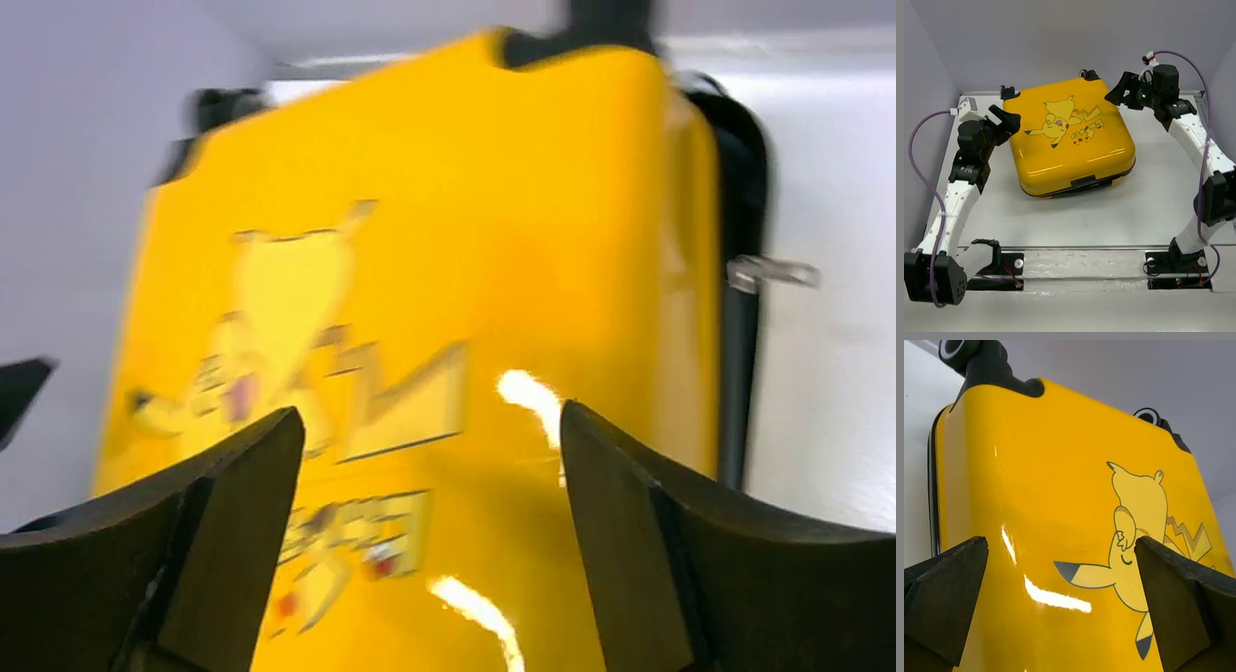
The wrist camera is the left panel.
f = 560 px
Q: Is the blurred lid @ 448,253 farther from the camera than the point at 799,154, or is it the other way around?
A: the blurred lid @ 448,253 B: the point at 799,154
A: B: the point at 799,154
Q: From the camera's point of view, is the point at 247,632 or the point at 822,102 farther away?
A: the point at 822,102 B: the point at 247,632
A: A: the point at 822,102
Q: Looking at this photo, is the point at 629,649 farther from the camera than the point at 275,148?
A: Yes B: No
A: B: No
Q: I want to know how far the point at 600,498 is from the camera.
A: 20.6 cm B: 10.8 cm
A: B: 10.8 cm
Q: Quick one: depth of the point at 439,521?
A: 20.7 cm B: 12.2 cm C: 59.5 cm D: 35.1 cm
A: A: 20.7 cm
